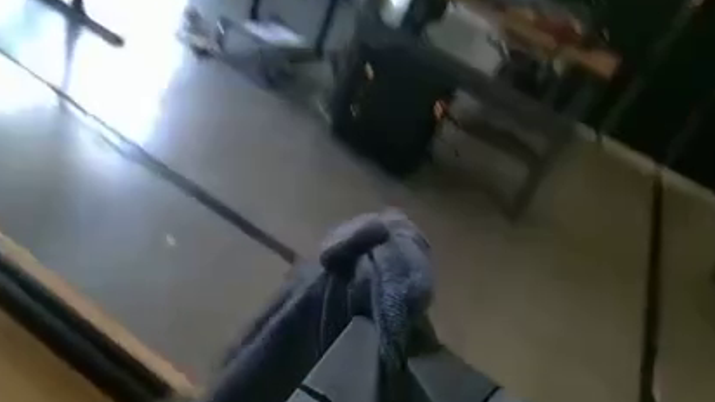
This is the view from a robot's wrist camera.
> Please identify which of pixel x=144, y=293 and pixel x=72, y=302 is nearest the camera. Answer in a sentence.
It's pixel x=72, y=302.
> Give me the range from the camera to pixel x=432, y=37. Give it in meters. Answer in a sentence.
It's roughly 2.26 m from the lens.
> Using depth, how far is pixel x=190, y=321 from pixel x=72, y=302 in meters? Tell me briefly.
About 1.05 m apart.
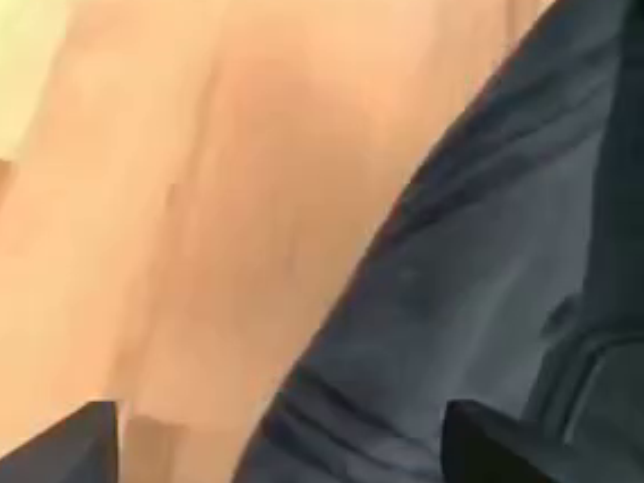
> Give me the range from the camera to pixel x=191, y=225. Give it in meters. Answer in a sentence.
It's roughly 0.18 m from the lens.
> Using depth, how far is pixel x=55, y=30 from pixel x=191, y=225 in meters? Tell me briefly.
About 0.07 m apart.
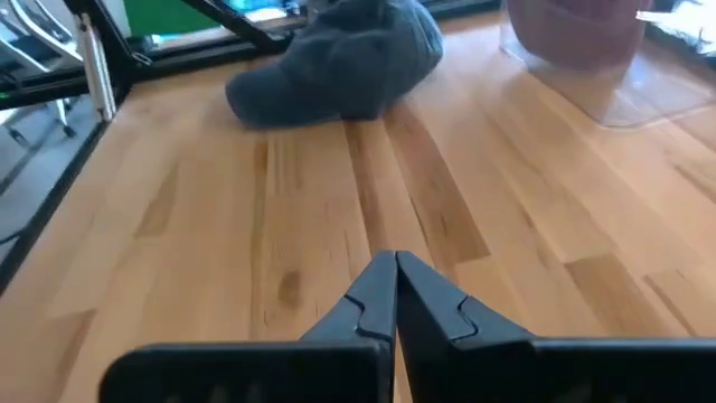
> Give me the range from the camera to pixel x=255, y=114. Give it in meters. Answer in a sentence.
It's roughly 0.42 m from the lens.
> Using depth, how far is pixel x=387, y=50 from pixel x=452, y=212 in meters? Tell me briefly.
About 0.19 m apart.
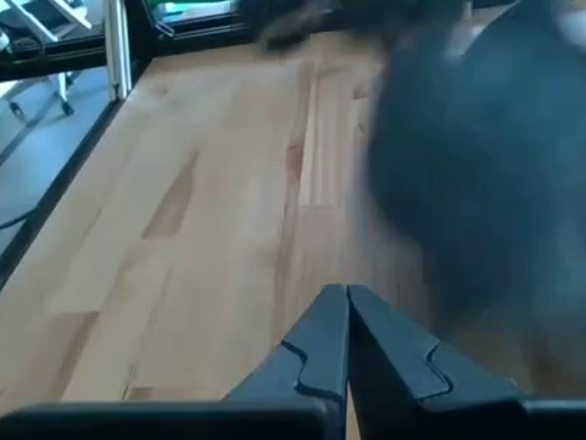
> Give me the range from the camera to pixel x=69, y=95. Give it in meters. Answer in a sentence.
It's roughly 2.98 m from the lens.
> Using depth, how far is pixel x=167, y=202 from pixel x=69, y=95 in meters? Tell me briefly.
About 2.99 m apart.
